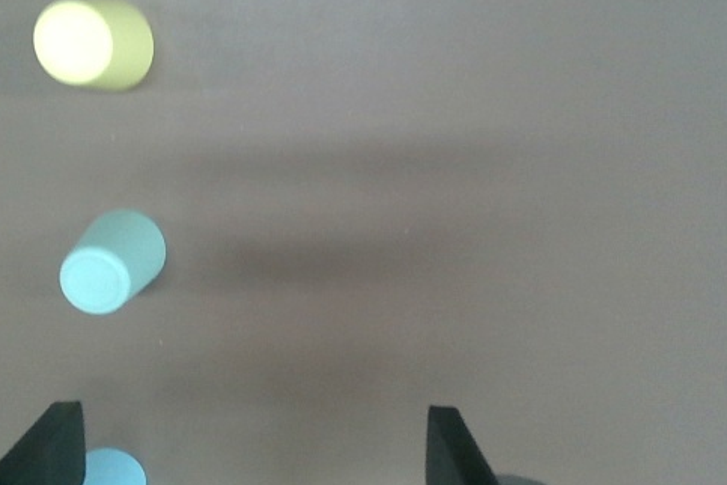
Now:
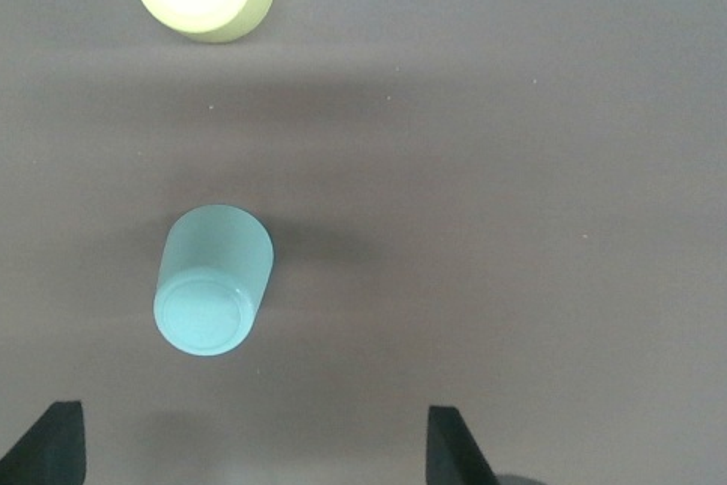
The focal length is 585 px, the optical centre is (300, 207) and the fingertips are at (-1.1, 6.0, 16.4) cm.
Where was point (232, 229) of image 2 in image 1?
[127, 224]
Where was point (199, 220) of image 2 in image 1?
[105, 219]
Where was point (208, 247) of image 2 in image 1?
[104, 235]
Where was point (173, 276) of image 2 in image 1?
[73, 254]
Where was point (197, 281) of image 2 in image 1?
[89, 256]
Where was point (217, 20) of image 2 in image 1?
[92, 77]
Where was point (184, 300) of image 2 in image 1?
[79, 270]
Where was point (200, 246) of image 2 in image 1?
[99, 234]
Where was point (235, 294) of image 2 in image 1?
[117, 265]
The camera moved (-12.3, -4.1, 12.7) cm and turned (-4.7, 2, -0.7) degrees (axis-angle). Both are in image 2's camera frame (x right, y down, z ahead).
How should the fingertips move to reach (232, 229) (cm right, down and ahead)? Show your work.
Match in image 1: (127, 224)
Lens distortion: small
Without the rotation = (127, 224) rotated by (4.7, -2, 0.7) degrees = (104, 174)
Parallax in x = 104 - 232 = -128 px
Pixels from centre = 104 - 300 = -196 px
Depth = (focal length * move right - pixels from centre * move ahead) / parallax = (585 * (-12.3) - (-196) * 12.7) / (-128) = (-7195.5 - (-2489.2)) / (-128) = -4706.3 / (-128) = 36.8 cm
Right of the camera = (x - centre x) * depth / focal length = (232 - 300) * 36.8 / 585 = -4.3 cm
Down from the camera = (y - centre y) * depth / focal length = (229 - 207) * 36.8 / 585 = 1.4 cm
Offset = (right, down, depth) - fingertips = (-4.3, 1.4, 36.8) - (-1.1, 6.0, 16.4) = (-3.2, -4.6, 20.4) cm
If I closed now, would that point be between the fingertips? no
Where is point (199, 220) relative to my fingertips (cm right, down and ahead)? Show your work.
Match in image 1: (105, 219)
Lens distortion: small
Without the rotation = (105, 219) rotated by (4.7, -2, 0.7) degrees = (82, 168)
Parallax in x = 82 - 199 = -117 px
Pixels from centre = 82 - 300 = -218 px
Depth = (focal length * move right - pixels from centre * move ahead) / parallax = (585 * (-12.3) - (-218) * 12.7) / (-117) = (-7195.5 - (-2768.6)) / (-117) = -4426.9 / (-117) = 37.8 cm
Right of the camera = (x - centre x) * depth / focal length = (199 - 300) * 37.8 / 585 = -6.5 cm
Down from the camera = (y - centre y) * depth / focal length = (220 - 207) * 37.8 / 585 = 0.8 cm
Offset = (right, down, depth) - fingertips = (-6.5, 0.8, 37.8) - (-1.1, 6.0, 16.4) = (-5.4, -5.2, 21.4) cm
If I closed now, would that point be between the fingertips? no
